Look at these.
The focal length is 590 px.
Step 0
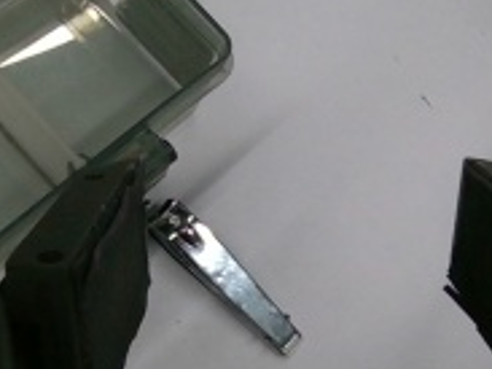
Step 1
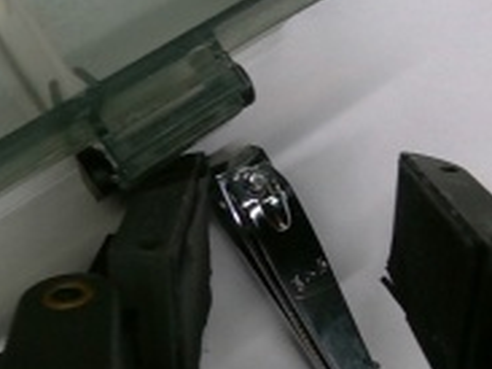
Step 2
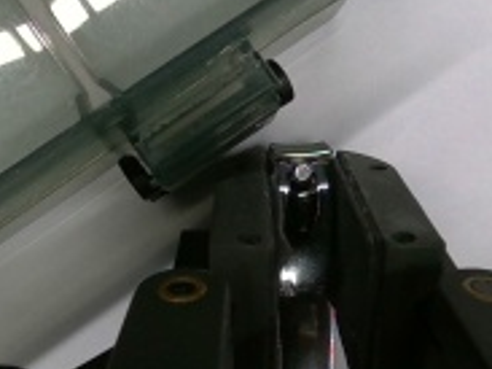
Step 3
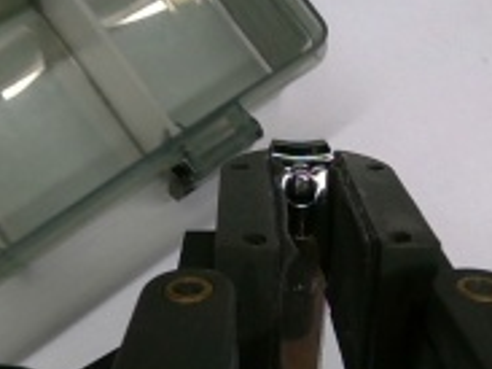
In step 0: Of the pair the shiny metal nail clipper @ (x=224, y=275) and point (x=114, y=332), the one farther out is the shiny metal nail clipper @ (x=224, y=275).
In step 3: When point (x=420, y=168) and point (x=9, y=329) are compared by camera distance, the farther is point (x=420, y=168).
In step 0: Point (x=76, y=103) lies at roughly 176 mm from the camera.
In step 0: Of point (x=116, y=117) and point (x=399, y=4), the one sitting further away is point (x=399, y=4).
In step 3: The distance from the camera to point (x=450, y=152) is 199 mm.
